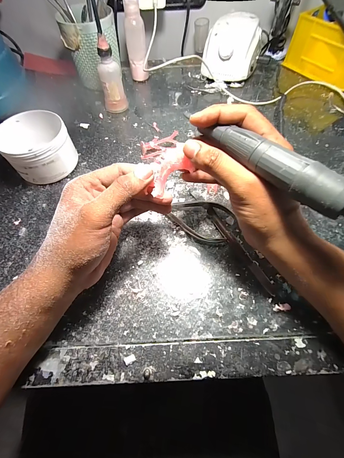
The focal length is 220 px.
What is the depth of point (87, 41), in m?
0.372
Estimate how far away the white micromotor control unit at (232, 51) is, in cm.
44.8
